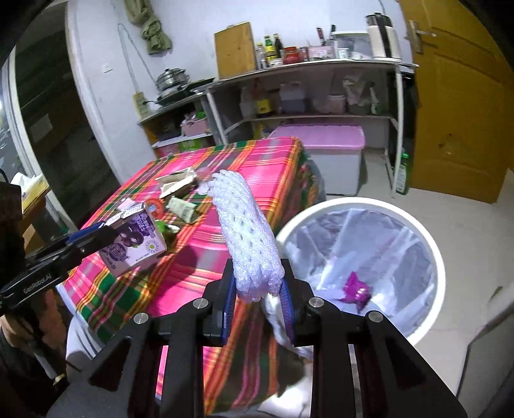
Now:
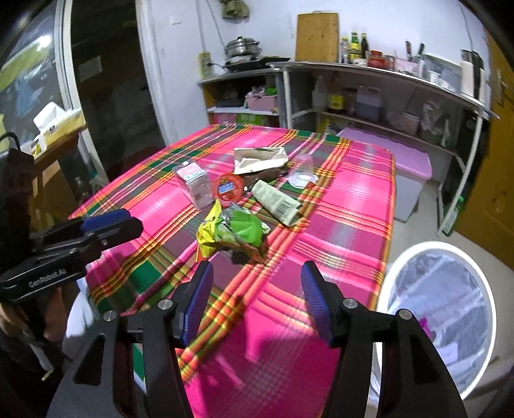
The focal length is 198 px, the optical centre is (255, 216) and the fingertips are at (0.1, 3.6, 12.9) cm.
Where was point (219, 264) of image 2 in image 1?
[151, 261]
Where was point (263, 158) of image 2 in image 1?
[179, 180]
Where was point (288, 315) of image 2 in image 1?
[187, 280]
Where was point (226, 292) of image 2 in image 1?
[151, 276]
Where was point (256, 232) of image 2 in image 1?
[163, 233]
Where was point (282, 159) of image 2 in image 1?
[191, 176]
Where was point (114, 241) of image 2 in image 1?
[90, 249]
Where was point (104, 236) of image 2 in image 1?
[82, 245]
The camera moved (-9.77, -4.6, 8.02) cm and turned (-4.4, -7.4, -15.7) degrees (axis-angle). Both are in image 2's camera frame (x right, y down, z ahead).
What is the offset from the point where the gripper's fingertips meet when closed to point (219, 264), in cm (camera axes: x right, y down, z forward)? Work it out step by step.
Match in image 1: (151, 261)
Lens distortion: noticeable, but triangulation still works here
With the camera's turn undone = (151, 261) rotated by (4.4, 7.4, 15.7) degrees = (177, 219)
Disparity in y = 219 - 264 = -45 px
Pixels from centre = 219 - 216 = 3 px
Depth = (focal length · move down - pixels from centre · move ahead) / disparity = (198 · (-4.6) - 3 · 8.02) / (-45) = (-910.8 - 24.06) / (-45) = -934.86 / (-45) = 20.8 cm
Right of the camera ≈ -3.9 cm
Down from the camera ≈ 5.2 cm
From the fingertips = (right, down, depth) - fingertips = (-3.9, 5.2, 20.8) - (0.1, 3.6, 12.9) = (-4.0, 1.6, 7.9) cm
Is that point where the fingertips would close? no
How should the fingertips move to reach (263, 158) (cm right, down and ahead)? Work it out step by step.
Match in image 1: (179, 180)
Lens distortion: too large to triangulate
Depth ≈ 33.6 cm
Right of the camera ≈ 1.4 cm
Down from the camera ≈ -10.0 cm
From the fingertips = (right, down, depth) - fingertips = (1.4, -10.0, 33.6) - (0.1, 3.6, 12.9) = (1.3, -13.6, 20.7) cm
Is that point where the fingertips would close? no
